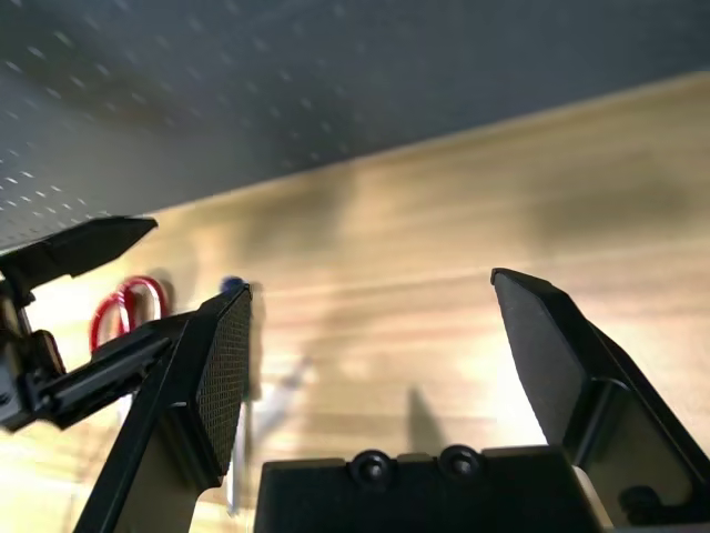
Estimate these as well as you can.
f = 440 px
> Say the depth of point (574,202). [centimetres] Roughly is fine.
That's 26 centimetres.
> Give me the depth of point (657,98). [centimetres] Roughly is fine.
26 centimetres from the camera.
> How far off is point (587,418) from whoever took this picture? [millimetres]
Estimated at 81 millimetres.
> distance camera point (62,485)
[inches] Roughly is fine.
Somewhere near 15 inches.
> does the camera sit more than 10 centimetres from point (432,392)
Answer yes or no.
yes
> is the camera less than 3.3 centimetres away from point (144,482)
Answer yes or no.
no
